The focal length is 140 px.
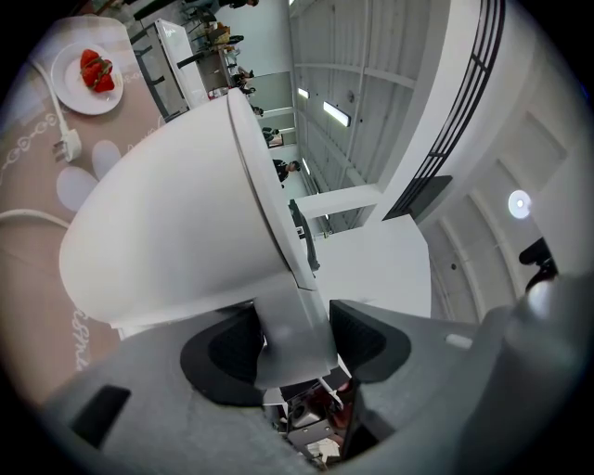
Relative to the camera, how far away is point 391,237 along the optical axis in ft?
8.604

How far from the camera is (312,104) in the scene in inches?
141.75

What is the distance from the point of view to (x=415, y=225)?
2706 millimetres

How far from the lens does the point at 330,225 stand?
515.5 centimetres

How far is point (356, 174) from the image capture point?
2805mm

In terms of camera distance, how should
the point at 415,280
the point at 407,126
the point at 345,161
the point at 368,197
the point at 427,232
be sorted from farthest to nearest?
the point at 427,232, the point at 345,161, the point at 415,280, the point at 368,197, the point at 407,126

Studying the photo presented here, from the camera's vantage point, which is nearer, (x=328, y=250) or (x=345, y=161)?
(x=328, y=250)

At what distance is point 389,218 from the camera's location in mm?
2881

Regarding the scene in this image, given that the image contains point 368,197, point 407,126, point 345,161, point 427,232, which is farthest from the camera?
point 427,232

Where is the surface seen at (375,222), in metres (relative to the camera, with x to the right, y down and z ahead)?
(1.622, -0.259, 2.713)

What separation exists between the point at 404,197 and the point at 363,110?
1.851 metres

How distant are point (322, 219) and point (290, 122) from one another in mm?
4244

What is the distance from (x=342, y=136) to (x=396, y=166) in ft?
6.650

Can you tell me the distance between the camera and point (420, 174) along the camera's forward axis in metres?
1.904

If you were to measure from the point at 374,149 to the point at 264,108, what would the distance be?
4.954 meters

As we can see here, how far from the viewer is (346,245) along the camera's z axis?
262.1cm

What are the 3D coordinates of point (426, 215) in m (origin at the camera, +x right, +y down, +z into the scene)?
(3.912, -0.574, 3.369)

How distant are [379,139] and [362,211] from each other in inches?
53.02

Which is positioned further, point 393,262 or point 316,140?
point 316,140

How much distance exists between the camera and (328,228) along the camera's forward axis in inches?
201.40

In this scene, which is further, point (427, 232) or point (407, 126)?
point (427, 232)

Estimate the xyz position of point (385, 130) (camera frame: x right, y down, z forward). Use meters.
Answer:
(1.319, -1.572, 1.615)

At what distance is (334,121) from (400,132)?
2.377 meters
